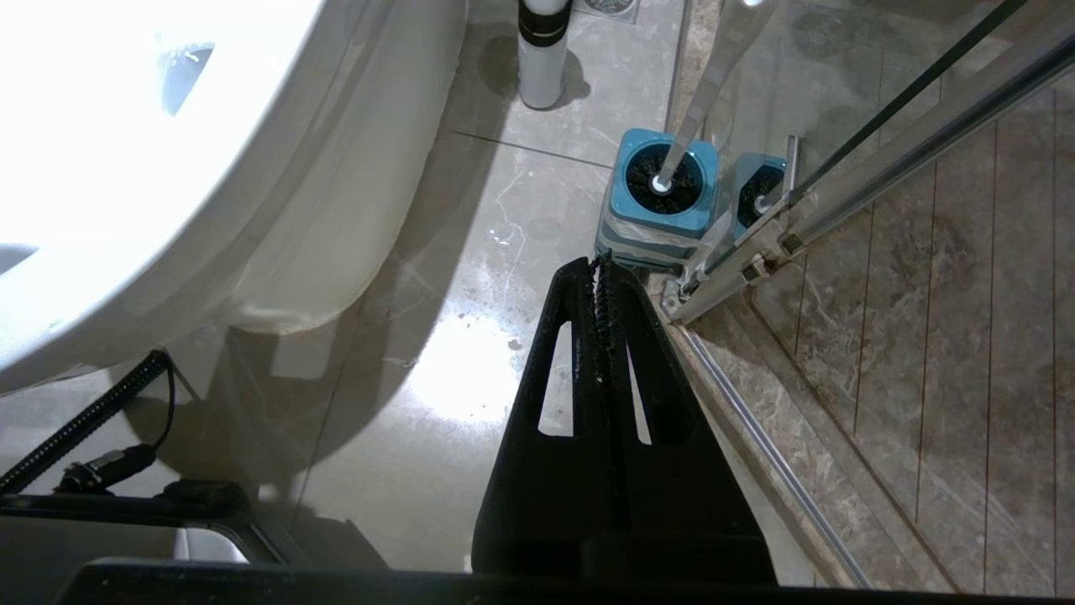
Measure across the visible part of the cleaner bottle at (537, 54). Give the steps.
True span ≈ 5.5 cm
Edge pixels: (518, 54), (566, 54)
Apparent span = 566 − 518 = 48 px
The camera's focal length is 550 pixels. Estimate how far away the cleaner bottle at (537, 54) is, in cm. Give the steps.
Depth = focal length × true span / apparent span = 550 × 5.5 / 48 = 63.0 cm
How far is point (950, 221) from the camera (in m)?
0.668
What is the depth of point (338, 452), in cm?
60.2
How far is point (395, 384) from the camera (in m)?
0.621
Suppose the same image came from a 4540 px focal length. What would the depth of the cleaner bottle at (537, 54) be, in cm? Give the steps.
Depth = focal length × true span / apparent span = 4540 × 5.5 / 48 = 520.2 cm
